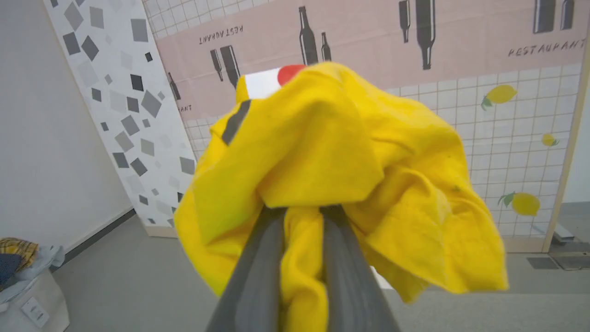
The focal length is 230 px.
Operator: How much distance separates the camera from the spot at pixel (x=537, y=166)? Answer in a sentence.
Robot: From the viewpoint of this photo, the spot at pixel (x=537, y=166) is 25.2 in away.
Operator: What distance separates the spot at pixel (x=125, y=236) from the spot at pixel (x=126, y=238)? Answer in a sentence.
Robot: In the real scene, the spot at pixel (x=125, y=236) and the spot at pixel (x=126, y=238) are separated by 1.2 in, point to point.
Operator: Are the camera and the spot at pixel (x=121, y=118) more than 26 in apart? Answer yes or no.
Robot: yes
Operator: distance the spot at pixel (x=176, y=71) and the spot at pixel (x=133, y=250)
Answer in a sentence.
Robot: The actual distance between the spot at pixel (x=176, y=71) and the spot at pixel (x=133, y=250) is close to 40.4 in.
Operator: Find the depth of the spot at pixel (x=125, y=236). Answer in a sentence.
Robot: Relative to the camera, the spot at pixel (x=125, y=236) sits at a depth of 53.9 in.
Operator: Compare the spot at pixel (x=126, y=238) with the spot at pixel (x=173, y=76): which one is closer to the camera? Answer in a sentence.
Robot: Measured from the camera, the closer of the spot at pixel (x=126, y=238) and the spot at pixel (x=173, y=76) is the spot at pixel (x=173, y=76).
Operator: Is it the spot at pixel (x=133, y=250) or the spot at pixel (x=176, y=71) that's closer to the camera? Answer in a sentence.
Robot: Between the spot at pixel (x=133, y=250) and the spot at pixel (x=176, y=71), the lens is nearest to the spot at pixel (x=176, y=71).
